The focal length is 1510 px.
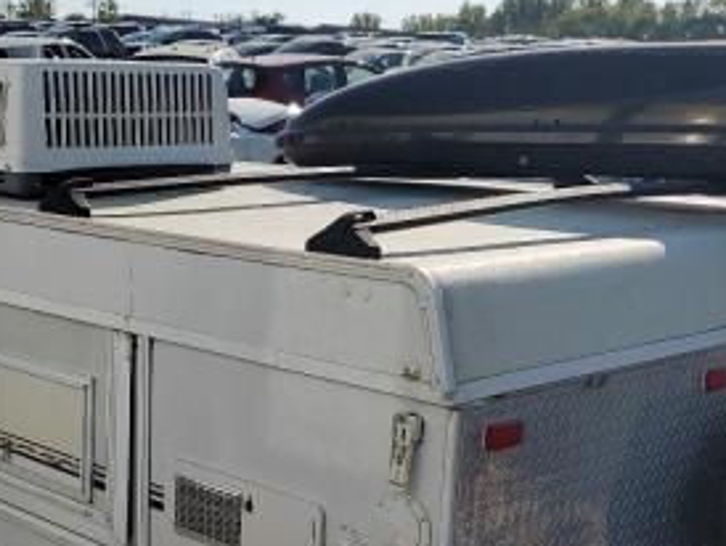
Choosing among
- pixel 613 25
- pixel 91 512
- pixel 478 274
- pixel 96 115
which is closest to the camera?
pixel 478 274

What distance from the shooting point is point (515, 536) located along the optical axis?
11.6 feet

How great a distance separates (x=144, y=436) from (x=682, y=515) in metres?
1.46

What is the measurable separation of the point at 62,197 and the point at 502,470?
1.67 meters

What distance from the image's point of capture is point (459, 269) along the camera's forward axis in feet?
11.2

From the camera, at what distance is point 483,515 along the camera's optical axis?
11.2ft

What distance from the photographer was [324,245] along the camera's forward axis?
358 centimetres

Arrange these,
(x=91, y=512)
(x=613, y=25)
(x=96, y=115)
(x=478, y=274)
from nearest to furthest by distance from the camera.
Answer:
(x=478, y=274), (x=91, y=512), (x=96, y=115), (x=613, y=25)

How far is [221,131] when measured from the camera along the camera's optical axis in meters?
5.39

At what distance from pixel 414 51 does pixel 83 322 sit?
22.9m

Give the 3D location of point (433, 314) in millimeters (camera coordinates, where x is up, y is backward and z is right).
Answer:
(-89, -3271, 149)

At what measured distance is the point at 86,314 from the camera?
4.12 m

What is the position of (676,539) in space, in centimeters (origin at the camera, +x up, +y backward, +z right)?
(-72, -410, 84)

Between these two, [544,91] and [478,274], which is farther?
[544,91]

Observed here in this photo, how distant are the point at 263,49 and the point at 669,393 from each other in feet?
85.2

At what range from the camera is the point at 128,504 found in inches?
159

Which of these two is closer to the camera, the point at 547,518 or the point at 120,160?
the point at 547,518

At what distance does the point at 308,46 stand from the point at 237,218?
24.2 m

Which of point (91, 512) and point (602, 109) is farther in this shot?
point (602, 109)

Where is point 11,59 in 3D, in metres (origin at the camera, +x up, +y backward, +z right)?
(0.71, -4.99, -1.17)

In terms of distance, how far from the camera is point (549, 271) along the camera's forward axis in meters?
3.58

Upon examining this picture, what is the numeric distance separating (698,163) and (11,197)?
2.17 meters

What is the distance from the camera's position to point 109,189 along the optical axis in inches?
183
